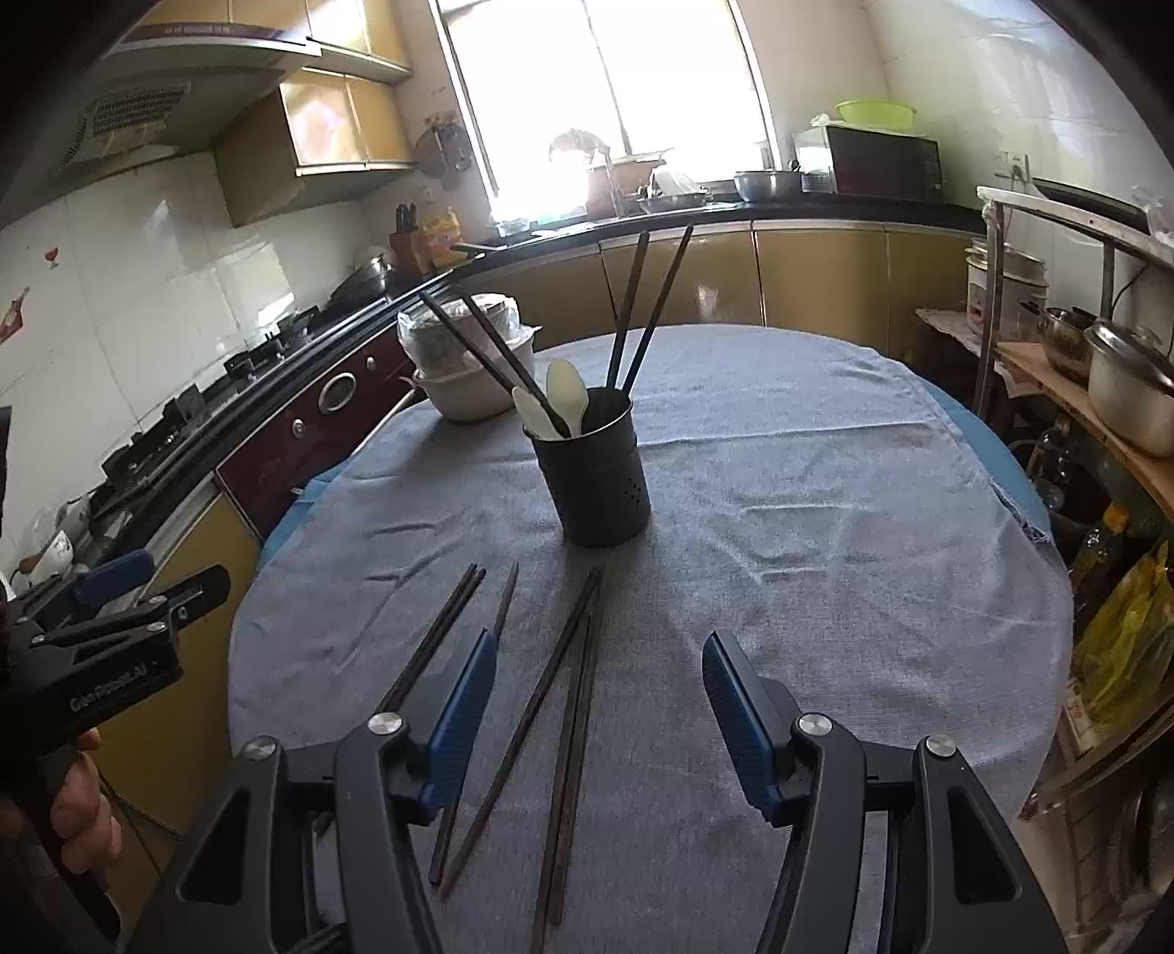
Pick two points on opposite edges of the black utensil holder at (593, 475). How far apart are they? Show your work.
Real size ~ 7.0 cm
Opposite edges: (547, 485), (638, 454)
Apparent size = sqrt((638 - 547)**2 + (485 - 454)**2) = 96 px
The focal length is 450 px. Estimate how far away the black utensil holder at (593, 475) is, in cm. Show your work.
Distance = focal length * real size / apparent size = 450 * 7.0 / 96 = 32.8 cm
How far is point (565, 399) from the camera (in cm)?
32.8
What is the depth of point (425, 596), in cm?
35.9
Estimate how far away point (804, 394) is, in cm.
46.8
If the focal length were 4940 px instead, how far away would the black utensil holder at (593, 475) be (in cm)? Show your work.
Distance = focal length * real size / apparent size = 4940 * 7.0 / 96 = 360.2 cm
